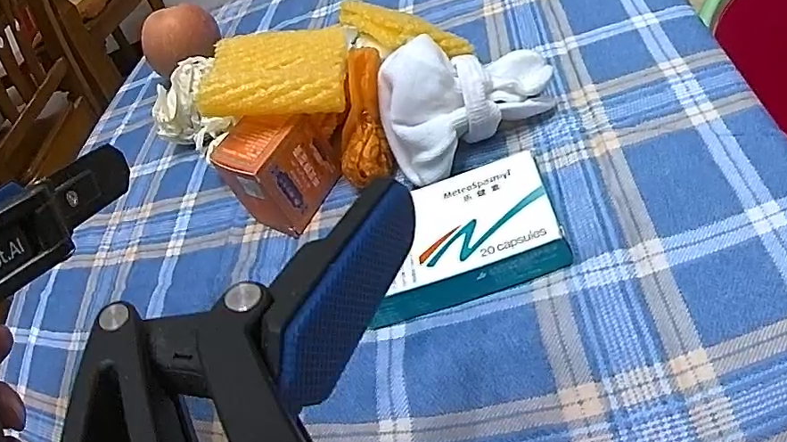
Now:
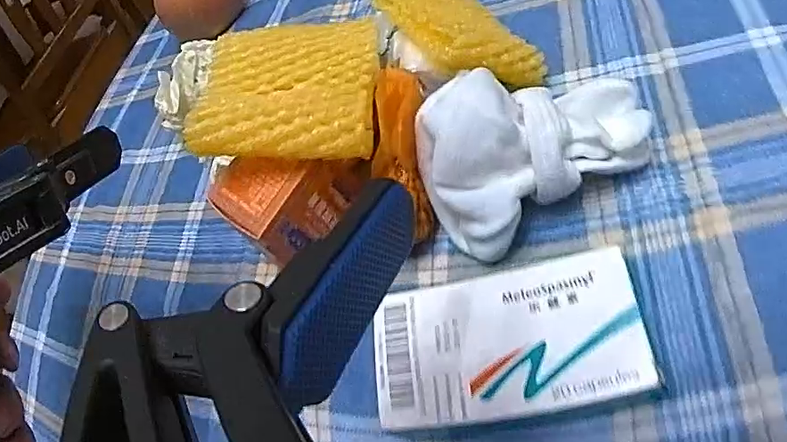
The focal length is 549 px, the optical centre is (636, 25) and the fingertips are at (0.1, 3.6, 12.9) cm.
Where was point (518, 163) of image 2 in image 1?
[453, 104]
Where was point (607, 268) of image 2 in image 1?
[520, 165]
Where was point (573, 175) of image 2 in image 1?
[495, 111]
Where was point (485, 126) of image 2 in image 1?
[428, 72]
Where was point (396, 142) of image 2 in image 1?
[363, 95]
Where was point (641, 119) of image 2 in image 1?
[546, 70]
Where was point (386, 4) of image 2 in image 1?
[350, 15]
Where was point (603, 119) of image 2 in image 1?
[518, 76]
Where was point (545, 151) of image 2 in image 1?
[473, 92]
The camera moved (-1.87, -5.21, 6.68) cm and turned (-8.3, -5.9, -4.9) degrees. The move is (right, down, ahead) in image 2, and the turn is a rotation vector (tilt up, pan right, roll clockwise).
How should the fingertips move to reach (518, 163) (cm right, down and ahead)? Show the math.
Same point in image 1: (453, 104)
Lens distortion: small
Without the rotation = (453, 104) rotated by (8.3, 5.9, 4.9) degrees = (513, 10)
Shift in y = 10 - 163 = -153 px
Pixels from centre = 10 - 25 = -15 px
Depth = (focal length * move down - pixels from centre * move ahead) / shift = (549 * (-5.21) - (-15) * 6.68) / (-153) = (-2860.29 - (-100.2)) / (-153) = -2760.09 / (-153) = 18.0 cm
Right of the camera ~ -4.0 cm
Down from the camera ~ 4.7 cm
Offset = (right, down, depth) - fingertips = (-4.0, 4.7, 18.0) - (0.1, 3.6, 12.9) = (-4.1, 1.1, 5.1) cm
Between the fingers? no
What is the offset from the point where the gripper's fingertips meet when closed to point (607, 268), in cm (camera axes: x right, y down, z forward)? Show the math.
Same point in image 1: (520, 165)
Lens distortion: noticeable, but triangulation still works here
Without the rotation = (520, 165) rotated by (8.3, 5.9, 4.9) degrees = (572, 74)
Shift in y = 74 - 268 = -194 px
Pixels from centre = 74 - 25 = 49 px
Depth = (focal length * move down - pixels from centre * move ahead) / shift = (549 * (-5.21) - 49 * 6.68) / (-194) = (-2860.29 - 327.32) / (-194) = -3187.61 / (-194) = 16.4 cm
Right of the camera ~ -0.9 cm
Down from the camera ~ 7.8 cm
Offset = (right, down, depth) - fingertips = (-0.9, 7.8, 16.4) - (0.1, 3.6, 12.9) = (-1.0, 4.2, 3.5) cm
Between the fingers? no
